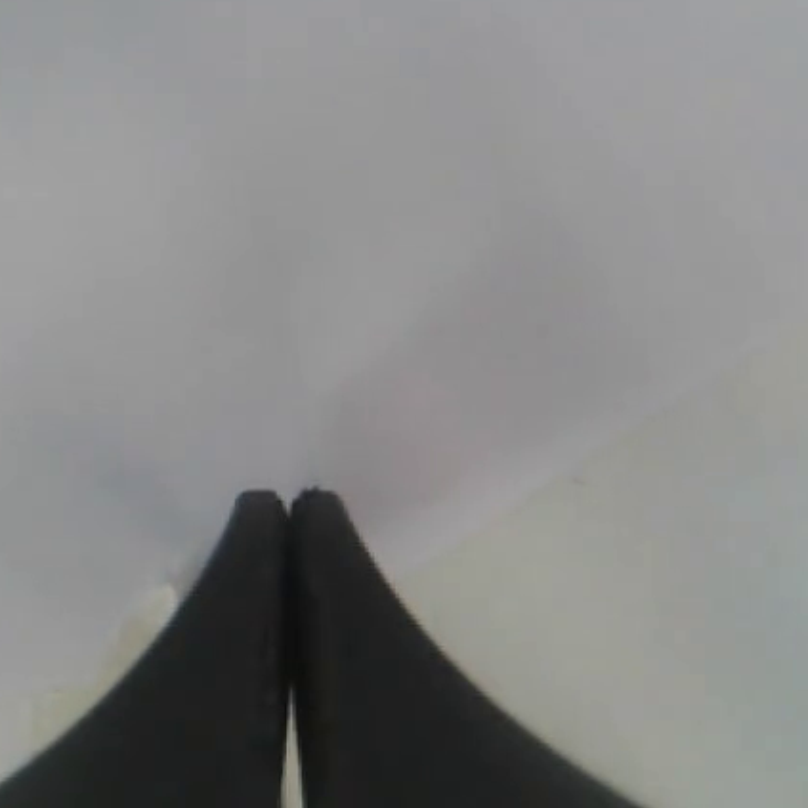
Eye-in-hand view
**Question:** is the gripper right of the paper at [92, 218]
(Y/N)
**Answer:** Y

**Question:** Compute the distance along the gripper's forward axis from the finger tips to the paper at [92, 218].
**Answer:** 1.9 centimetres

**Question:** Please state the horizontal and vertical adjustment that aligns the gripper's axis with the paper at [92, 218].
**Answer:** left by 2.6 centimetres / up by 4.0 centimetres

